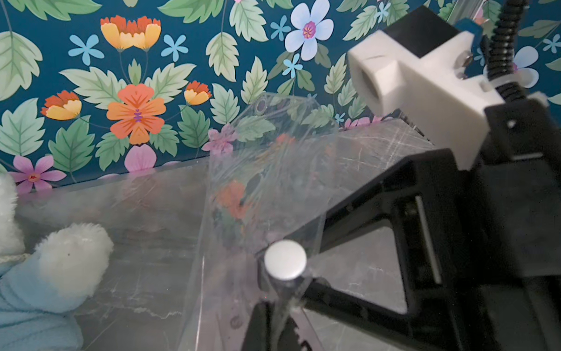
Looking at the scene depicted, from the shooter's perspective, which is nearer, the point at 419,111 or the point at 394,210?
the point at 394,210

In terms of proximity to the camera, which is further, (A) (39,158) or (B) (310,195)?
(A) (39,158)

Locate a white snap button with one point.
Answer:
(285, 259)

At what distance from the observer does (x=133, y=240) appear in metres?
0.36

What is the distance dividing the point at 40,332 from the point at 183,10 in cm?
30.8

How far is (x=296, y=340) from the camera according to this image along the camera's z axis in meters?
0.08

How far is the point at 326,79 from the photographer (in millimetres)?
538

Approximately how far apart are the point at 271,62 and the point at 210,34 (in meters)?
0.11

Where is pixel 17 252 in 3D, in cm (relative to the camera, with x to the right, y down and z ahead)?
(-21.0, 5.7, 25.3)

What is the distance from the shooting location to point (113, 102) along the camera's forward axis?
37.1 centimetres

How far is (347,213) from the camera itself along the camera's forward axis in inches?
5.37

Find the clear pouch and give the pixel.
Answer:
(253, 174)

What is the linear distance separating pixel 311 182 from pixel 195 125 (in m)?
0.38

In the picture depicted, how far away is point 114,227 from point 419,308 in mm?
352

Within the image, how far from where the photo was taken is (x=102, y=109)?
369 millimetres

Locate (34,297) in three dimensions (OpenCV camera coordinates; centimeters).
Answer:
(-16.0, 7.3, 20.9)

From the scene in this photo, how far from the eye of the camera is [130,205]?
390 millimetres

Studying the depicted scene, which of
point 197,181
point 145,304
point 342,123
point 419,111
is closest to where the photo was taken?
point 419,111

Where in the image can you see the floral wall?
(36, 3)

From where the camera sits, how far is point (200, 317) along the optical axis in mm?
112
